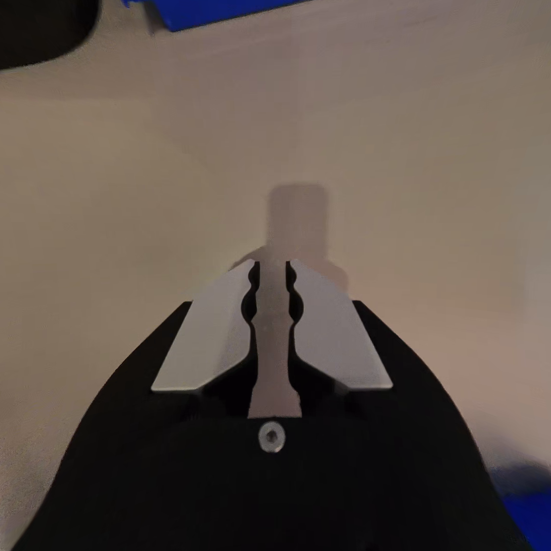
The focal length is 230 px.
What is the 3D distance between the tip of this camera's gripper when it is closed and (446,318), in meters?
0.154

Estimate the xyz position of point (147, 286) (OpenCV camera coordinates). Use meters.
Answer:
(-0.101, 0.009, 0.184)

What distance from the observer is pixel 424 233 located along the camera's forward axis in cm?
18.6

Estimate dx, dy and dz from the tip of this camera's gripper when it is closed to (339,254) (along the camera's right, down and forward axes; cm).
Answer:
(5.2, -1.0, 4.1)

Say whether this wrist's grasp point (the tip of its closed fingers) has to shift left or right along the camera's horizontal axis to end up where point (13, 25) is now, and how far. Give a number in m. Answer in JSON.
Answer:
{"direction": "left", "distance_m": 0.181}

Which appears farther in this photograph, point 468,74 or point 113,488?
point 468,74

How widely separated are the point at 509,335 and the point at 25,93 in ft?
1.409

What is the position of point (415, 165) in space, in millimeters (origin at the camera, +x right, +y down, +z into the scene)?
(111, -88, 184)

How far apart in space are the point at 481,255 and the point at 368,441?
208 millimetres

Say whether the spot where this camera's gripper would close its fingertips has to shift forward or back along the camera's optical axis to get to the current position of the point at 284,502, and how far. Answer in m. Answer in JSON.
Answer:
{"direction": "back", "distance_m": 0.104}

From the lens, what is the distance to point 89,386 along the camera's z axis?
0.185 meters

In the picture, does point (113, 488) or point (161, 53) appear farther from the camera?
point (161, 53)

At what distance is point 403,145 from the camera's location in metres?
0.183

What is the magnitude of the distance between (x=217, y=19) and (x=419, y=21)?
0.511 ft

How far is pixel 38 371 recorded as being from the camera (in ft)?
0.601

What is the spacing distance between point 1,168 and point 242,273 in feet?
0.727

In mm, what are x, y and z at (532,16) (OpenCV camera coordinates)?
(200, -201, 180)

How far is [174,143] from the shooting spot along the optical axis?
0.593 feet

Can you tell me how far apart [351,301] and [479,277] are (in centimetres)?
16.3

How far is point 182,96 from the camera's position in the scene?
0.589 ft

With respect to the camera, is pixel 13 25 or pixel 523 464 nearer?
pixel 13 25

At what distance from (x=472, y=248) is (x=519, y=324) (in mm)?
75

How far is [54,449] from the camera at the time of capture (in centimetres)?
18.5

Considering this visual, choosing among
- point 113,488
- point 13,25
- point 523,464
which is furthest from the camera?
point 523,464

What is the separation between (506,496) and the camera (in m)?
0.196

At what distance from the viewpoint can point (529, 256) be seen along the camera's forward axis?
0.188 m

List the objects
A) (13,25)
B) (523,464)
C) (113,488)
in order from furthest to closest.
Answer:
(523,464)
(13,25)
(113,488)
